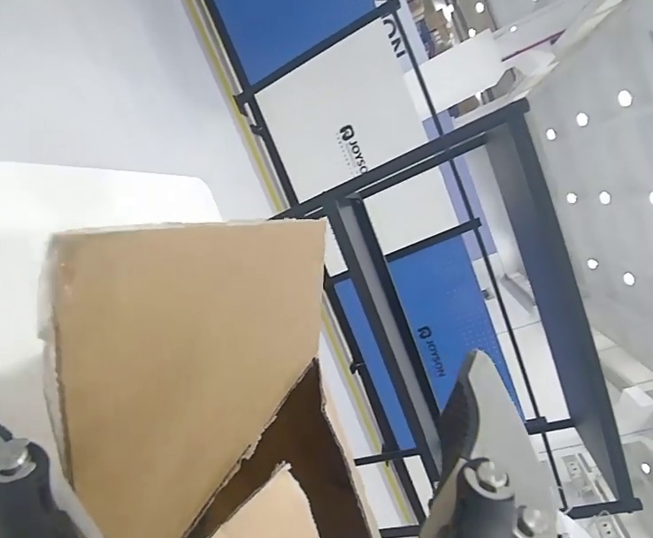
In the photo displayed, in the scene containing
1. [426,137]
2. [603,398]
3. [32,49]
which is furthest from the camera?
[426,137]

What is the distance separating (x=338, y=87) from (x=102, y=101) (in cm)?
168.4

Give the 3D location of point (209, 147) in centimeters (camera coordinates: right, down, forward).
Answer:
(-64.6, -66.9, 239.1)

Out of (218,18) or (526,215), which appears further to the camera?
(218,18)

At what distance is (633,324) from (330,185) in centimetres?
499.7

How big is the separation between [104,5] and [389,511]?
130.27 inches

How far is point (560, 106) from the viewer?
610.1cm

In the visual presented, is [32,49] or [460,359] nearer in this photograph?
[32,49]

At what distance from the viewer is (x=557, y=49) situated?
4.97 m

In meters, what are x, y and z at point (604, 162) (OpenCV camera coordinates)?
(3.337, -1.267, 5.758)

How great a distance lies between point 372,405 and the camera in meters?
3.18

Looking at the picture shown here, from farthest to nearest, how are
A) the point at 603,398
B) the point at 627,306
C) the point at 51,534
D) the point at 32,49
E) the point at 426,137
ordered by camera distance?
the point at 627,306
the point at 426,137
the point at 32,49
the point at 603,398
the point at 51,534

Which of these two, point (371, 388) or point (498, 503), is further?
point (371, 388)

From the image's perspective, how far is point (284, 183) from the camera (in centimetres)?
308.4

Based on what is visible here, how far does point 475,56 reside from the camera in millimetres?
4463

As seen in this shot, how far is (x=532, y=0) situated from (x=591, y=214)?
9.026ft

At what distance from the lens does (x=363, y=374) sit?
317.8cm

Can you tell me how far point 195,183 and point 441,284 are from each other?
8.270 ft

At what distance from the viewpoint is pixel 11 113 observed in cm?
115.6

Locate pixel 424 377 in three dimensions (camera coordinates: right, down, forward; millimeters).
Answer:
(267, 296, 1174)

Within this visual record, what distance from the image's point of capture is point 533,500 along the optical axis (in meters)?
0.09

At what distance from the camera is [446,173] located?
9.518 ft

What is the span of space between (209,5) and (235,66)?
0.44m
